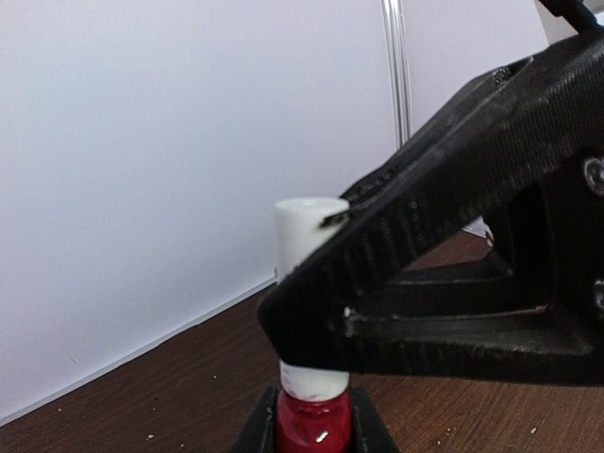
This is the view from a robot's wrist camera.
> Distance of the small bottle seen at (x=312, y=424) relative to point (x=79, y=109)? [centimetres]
Best guess: 50.7 centimetres.
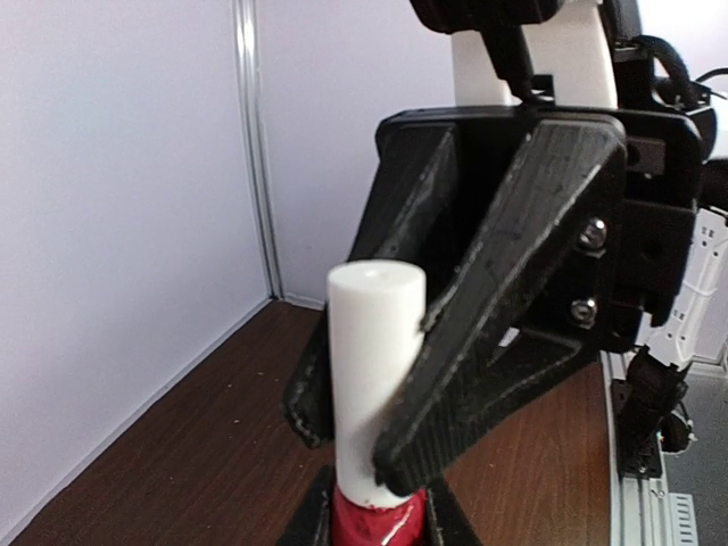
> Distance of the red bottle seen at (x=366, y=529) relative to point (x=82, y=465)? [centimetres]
Best guess: 62.9 centimetres.
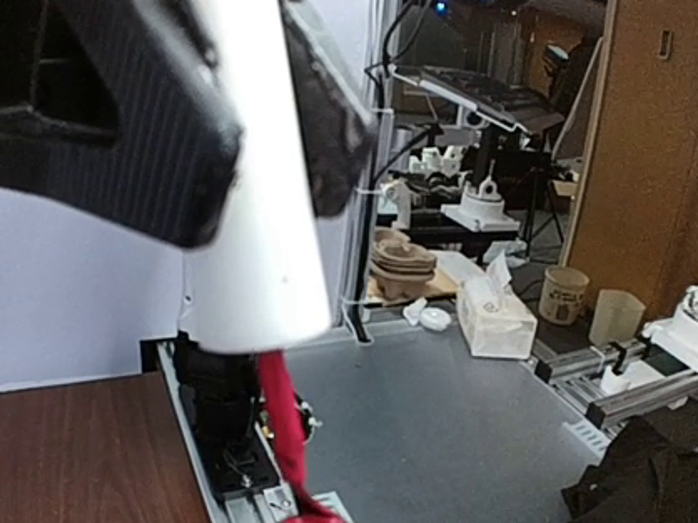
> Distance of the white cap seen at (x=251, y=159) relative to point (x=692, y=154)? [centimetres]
Best guess: 283.1 centimetres.
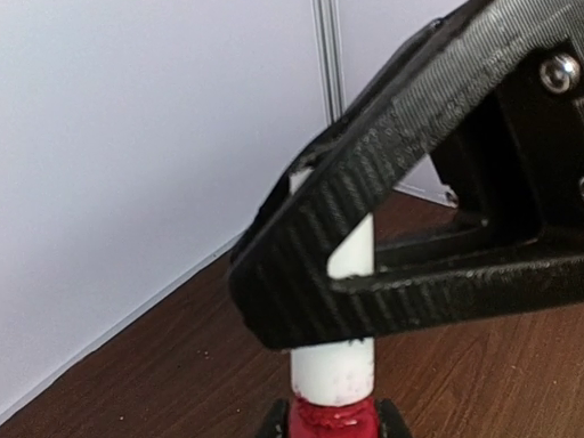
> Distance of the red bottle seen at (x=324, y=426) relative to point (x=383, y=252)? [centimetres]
Best guess: 4.1 centimetres.
